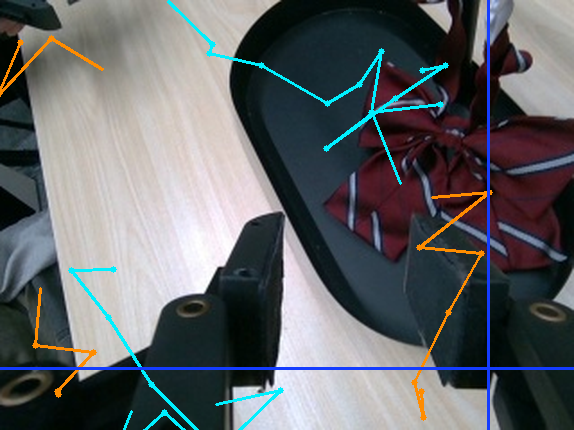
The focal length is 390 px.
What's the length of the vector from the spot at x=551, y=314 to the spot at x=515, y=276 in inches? 7.0 in
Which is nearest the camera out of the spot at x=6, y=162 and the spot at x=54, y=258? Should be the spot at x=54, y=258.
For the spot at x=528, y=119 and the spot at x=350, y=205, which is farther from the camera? The spot at x=350, y=205 is the more distant one.
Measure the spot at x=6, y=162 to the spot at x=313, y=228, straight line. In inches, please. Looks like 53.6 in.
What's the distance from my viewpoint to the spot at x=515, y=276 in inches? 8.6 in.
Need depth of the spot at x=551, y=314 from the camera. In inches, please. About 2.5 in.
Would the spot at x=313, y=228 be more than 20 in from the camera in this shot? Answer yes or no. No.
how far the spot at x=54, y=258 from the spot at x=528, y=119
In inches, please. Looks like 18.1 in.
